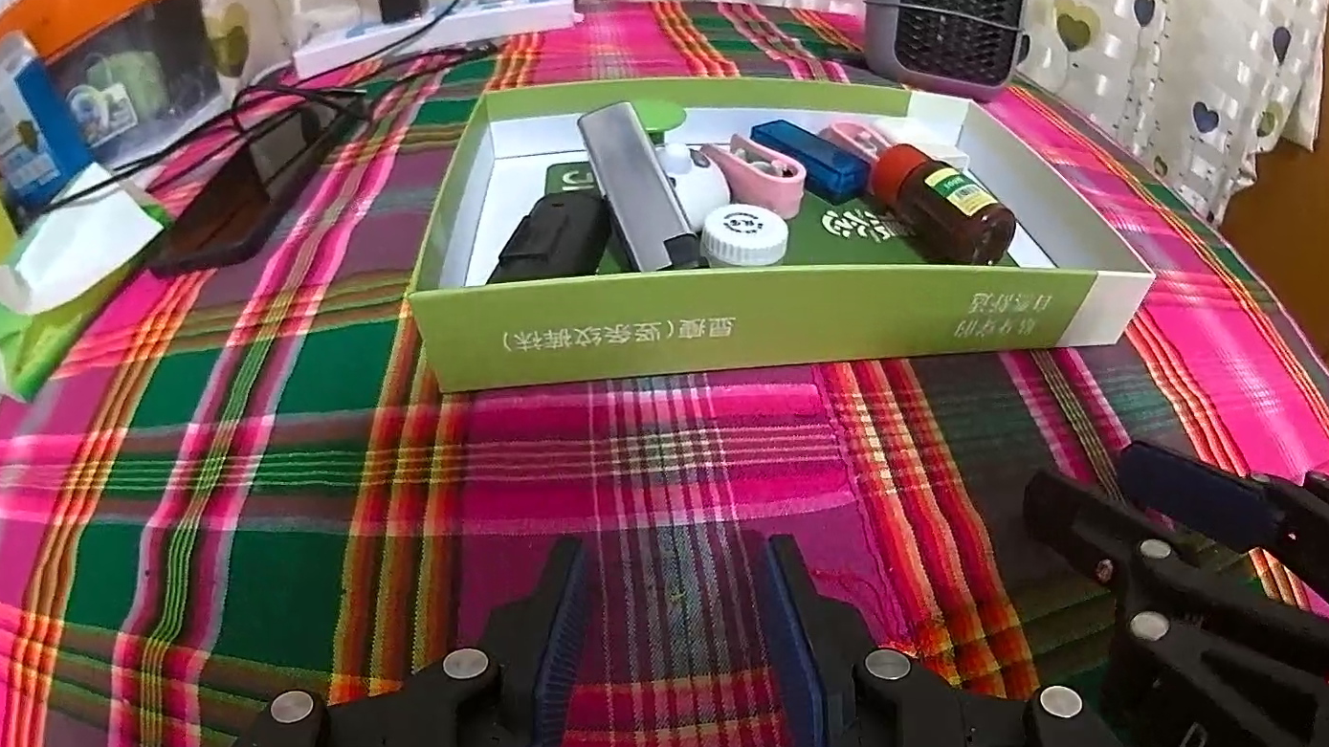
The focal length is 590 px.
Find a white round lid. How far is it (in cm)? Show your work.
Location: (742, 235)
Endpoints: (702, 235), (787, 235)
Apparent size = 787 - 702 = 85 px
Real size ~ 2.6 cm
Depth = focal length * real size / apparent size = 590 * 2.6 / 85 = 18.0 cm
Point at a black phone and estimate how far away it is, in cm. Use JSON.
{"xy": [237, 209], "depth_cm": 21.9}
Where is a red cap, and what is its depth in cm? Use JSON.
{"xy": [901, 158], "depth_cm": 20.2}
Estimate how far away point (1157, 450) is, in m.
0.126
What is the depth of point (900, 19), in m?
0.301
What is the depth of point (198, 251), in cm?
19.9
